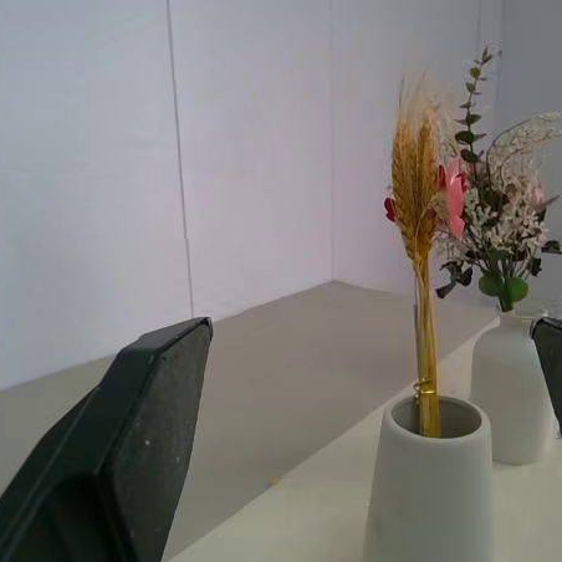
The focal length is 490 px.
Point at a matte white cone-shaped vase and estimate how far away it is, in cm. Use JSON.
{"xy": [429, 512], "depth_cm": 25.7}
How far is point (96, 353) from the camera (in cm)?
70.9
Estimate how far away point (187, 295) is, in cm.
82.2
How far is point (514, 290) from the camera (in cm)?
44.4
